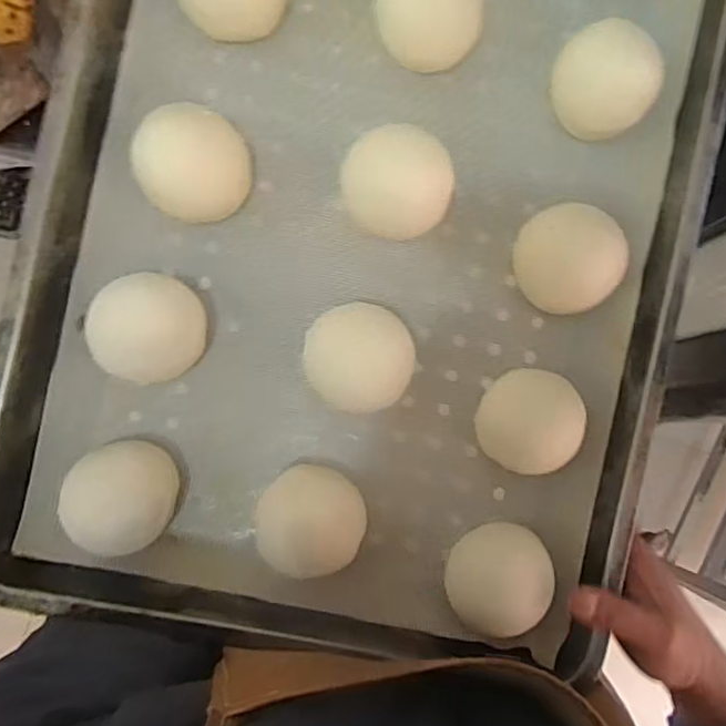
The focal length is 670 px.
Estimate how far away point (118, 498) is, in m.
0.39
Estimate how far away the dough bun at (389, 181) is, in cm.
42.1
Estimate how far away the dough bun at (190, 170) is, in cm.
41.5
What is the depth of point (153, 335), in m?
0.39
